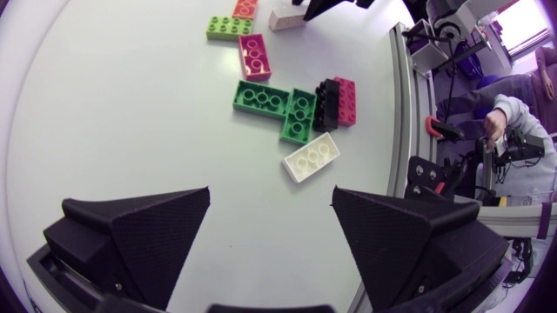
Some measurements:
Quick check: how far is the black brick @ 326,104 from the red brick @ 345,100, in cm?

Roughly 4.0 cm.

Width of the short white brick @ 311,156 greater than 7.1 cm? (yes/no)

no

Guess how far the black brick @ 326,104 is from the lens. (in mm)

About 226 mm from the camera.

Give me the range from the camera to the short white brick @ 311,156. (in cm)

22.6 cm.

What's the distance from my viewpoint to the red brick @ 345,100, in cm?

Roughly 24.5 cm from the viewpoint.

